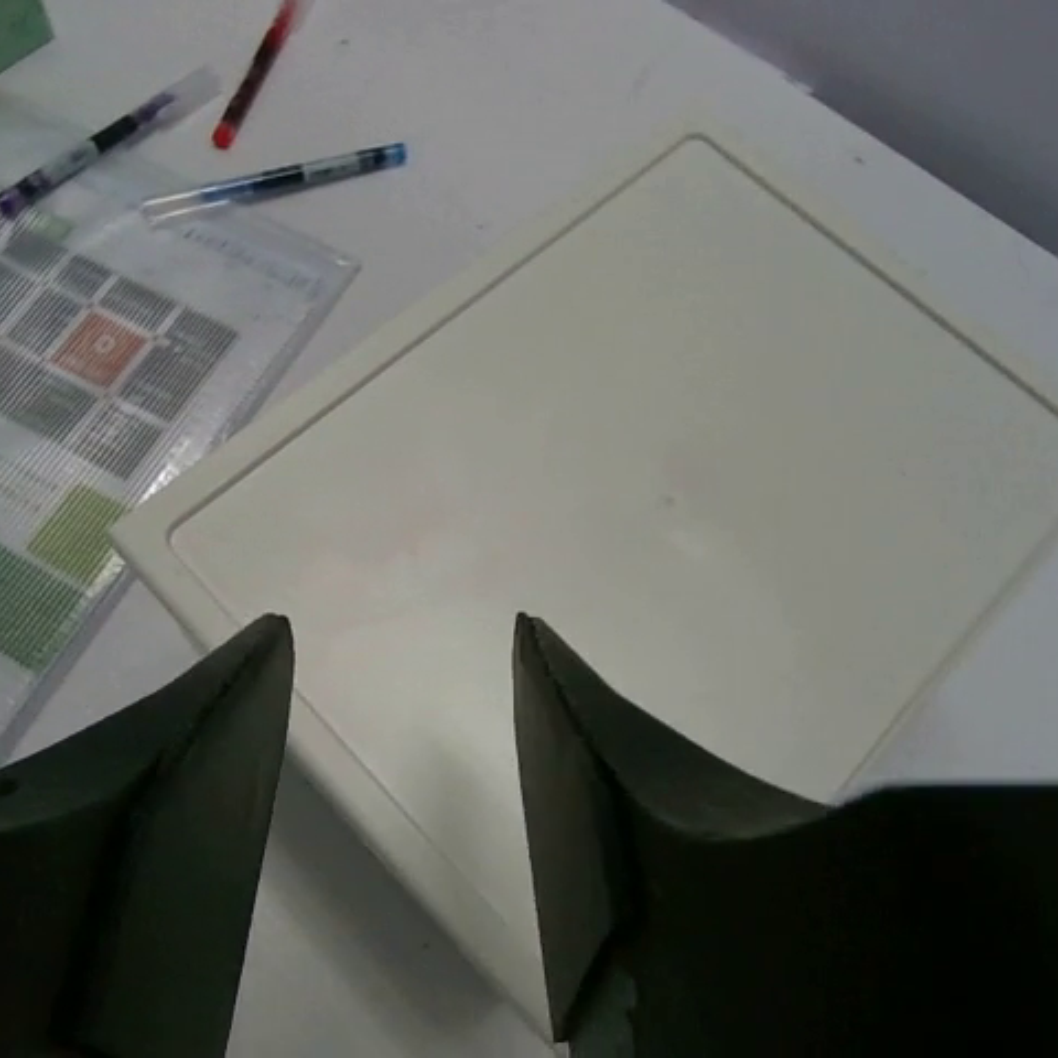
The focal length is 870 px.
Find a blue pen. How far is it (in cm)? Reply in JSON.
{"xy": [274, 177], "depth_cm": 44.9}
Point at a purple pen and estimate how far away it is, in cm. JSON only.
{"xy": [104, 137], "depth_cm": 45.0}
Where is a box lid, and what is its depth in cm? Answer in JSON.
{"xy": [679, 419], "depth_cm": 23.5}
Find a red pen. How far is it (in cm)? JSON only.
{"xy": [254, 78], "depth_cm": 47.8}
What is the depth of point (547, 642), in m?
0.131
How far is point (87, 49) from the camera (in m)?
0.486
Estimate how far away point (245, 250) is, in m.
0.439
